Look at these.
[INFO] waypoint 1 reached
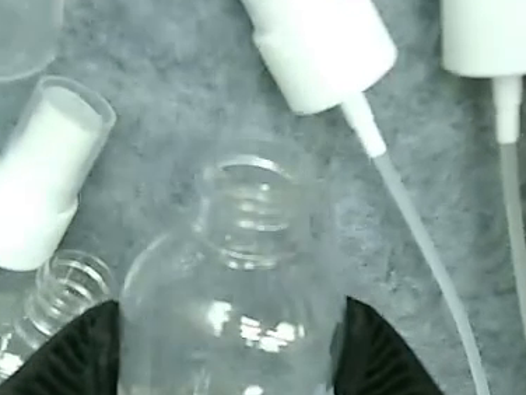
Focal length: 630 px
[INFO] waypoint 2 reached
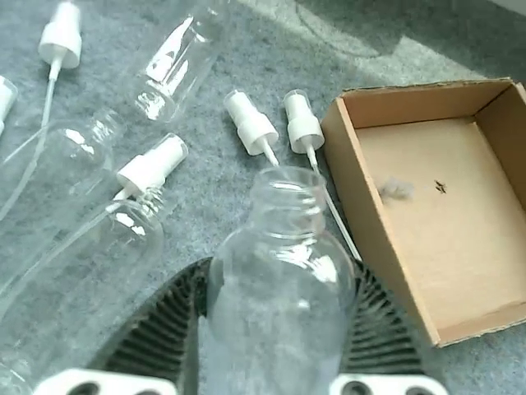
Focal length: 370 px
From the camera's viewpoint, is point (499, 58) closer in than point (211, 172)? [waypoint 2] no
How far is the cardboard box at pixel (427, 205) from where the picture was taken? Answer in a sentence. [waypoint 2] The camera's distance to the cardboard box at pixel (427, 205) comes out to 26.1 cm.
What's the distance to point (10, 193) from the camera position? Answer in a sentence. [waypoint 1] The depth of point (10, 193) is 12.9 cm.
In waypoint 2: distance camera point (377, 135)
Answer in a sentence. The camera's distance to point (377, 135) comes out to 27.6 cm.
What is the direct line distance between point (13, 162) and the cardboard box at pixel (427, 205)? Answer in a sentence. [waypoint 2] As the crow flies, point (13, 162) to the cardboard box at pixel (427, 205) is 26.3 cm.
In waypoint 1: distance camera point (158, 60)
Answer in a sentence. Looking through the camera, point (158, 60) is about 12.9 cm away.
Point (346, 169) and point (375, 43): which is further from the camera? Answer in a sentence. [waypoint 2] Of point (346, 169) and point (375, 43), the one sitting further away is point (375, 43).
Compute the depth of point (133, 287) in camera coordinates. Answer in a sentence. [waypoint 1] The distance between the lens and point (133, 287) is 15.5 cm.
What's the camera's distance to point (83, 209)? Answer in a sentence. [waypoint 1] Point (83, 209) is at a depth of 15.0 cm.
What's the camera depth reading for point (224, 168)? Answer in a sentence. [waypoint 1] The camera is separated from point (224, 168) by 14.1 cm.
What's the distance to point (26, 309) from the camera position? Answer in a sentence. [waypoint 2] The camera's distance to point (26, 309) comes out to 18.7 cm.
